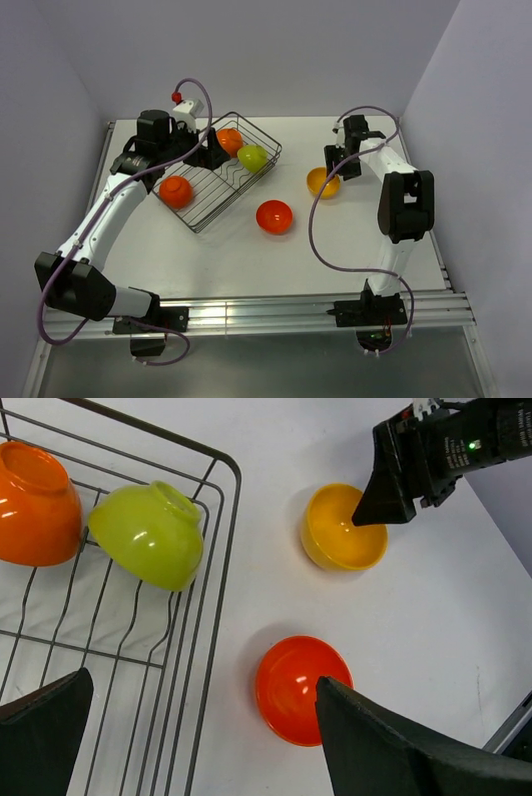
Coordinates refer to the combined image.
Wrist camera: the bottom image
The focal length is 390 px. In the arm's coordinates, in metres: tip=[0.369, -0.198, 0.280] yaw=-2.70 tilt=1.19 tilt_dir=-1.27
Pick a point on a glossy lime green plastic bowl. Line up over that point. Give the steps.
Glossy lime green plastic bowl: pixel (149, 534)
Going straight down, the gripper lands at: (129, 723)
Gap right in the image ≈ -0.007 m (measured parallel to the ground, though from here the point appears right of the landing spot)
Gap up in the image ≈ 0.145 m
Image right, in the arm's axes = (cos(yaw), sin(yaw)) = (cos(-2.70), sin(-2.70)) = (-0.904, -0.427)
Image up, in the arm's axes = (-sin(yaw), cos(yaw)) = (0.427, -0.904)
Move = gap right × image right + gap up × image up = -0.007 × (-0.904, -0.427) + 0.145 × (0.427, -0.904) = (0.068, -0.128) m
New position = tip + move = (0.369, -0.198) + (0.068, -0.128) = (0.437, -0.326) m
Distance to move = √(0.068² + (-0.128)²) = 0.145 m
Lined up to begin with (within 0.02 m)? 0.145 ≥ 0.02, so no
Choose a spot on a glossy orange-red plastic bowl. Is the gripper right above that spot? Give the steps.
Glossy orange-red plastic bowl: pixel (9, 504)
Going straight down, the gripper lands at: (129, 723)
Gap right in the image ≈ -0.113 m
Gap up in the image ≈ 0.153 m
Image right, in the arm's axes = (cos(yaw), sin(yaw)) = (cos(-2.70), sin(-2.70)) = (-0.904, -0.427)
Image up, in the arm's axes = (-sin(yaw), cos(yaw)) = (0.427, -0.904)
Move = gap right × image right + gap up × image up = -0.113 × (-0.904, -0.427) + 0.153 × (0.427, -0.904) = (0.167, -0.090) m
New position = tip + move = (0.369, -0.198) + (0.167, -0.090) = (0.536, -0.288) m
Distance to move = √(0.167² + (-0.090)²) = 0.190 m
Lined up (within 0.02 m)? 0.190 ≥ 0.02, so no
